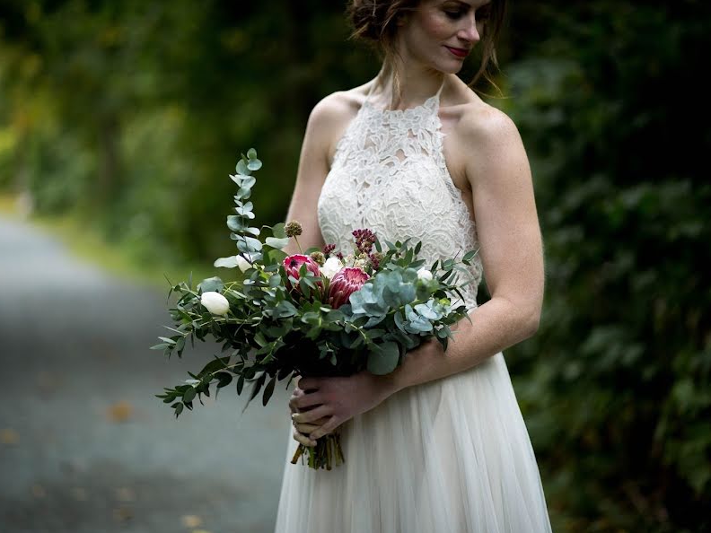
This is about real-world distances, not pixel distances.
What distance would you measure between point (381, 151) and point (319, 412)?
2.59 ft

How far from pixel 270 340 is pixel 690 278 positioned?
2698mm

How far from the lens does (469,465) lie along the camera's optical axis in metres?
2.42

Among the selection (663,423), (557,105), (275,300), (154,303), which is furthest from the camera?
(154,303)

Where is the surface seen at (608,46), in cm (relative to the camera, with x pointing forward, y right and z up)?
(485, 135, 117)

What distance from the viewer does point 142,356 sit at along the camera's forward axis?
9.53 metres

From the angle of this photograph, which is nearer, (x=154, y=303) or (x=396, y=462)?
(x=396, y=462)

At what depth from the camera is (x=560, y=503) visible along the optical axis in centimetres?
506

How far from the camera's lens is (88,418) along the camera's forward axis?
7351mm

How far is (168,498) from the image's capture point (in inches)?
221

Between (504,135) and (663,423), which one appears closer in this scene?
(504,135)

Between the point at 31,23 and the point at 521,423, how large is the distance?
9.76 m

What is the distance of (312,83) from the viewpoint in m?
12.0

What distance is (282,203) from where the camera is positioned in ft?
41.2

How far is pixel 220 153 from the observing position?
1373 cm

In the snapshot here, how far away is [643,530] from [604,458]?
51cm

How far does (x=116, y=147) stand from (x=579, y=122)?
761 inches

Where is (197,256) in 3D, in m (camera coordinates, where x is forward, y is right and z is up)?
(15.98, -2.79, 0.18)

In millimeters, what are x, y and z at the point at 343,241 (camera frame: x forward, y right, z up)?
(2576, -35, 70)

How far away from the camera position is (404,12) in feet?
8.19

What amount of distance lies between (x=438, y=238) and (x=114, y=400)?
6.04 meters

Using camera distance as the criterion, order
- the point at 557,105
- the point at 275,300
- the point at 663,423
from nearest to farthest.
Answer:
the point at 275,300 < the point at 663,423 < the point at 557,105
